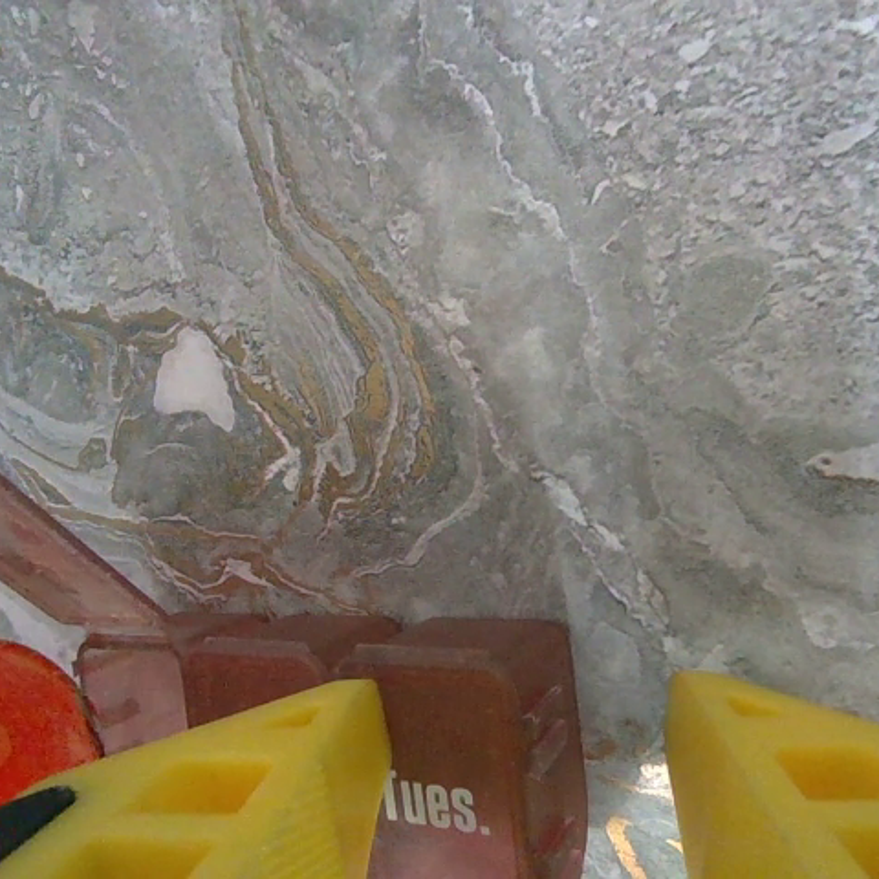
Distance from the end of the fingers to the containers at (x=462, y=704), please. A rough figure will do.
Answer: 0.01 meters
